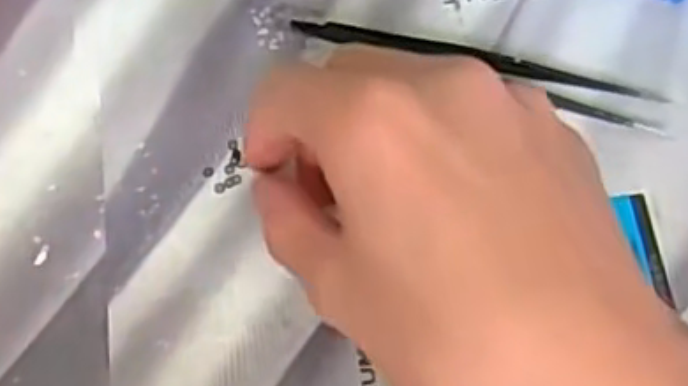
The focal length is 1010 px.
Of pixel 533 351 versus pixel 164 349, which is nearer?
pixel 533 351

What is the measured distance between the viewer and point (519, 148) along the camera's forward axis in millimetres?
244

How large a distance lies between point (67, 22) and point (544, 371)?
201 mm

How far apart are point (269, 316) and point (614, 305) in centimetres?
11.3

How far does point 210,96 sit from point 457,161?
0.393 ft

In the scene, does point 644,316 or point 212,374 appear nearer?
point 644,316

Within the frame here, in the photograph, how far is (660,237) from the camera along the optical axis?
32.1 cm

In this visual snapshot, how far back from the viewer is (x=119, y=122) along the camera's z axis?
1.061ft

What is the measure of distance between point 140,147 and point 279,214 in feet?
0.216

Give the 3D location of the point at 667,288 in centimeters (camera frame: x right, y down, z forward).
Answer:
(9.6, 2.8, 31.5)

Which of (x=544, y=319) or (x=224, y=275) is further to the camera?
(x=224, y=275)

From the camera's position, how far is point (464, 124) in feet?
0.786

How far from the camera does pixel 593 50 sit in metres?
0.342

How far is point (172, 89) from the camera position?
0.329 meters

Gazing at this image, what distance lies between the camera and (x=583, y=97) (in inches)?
12.95

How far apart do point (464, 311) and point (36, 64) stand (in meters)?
0.179

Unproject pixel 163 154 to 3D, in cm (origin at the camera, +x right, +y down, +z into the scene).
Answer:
(-5.8, -1.2, 32.0)

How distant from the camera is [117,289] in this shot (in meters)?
0.305

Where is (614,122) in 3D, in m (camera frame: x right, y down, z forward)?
(0.086, -0.023, 0.329)

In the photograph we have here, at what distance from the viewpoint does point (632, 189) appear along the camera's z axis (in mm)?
326

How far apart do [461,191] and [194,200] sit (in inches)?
4.45
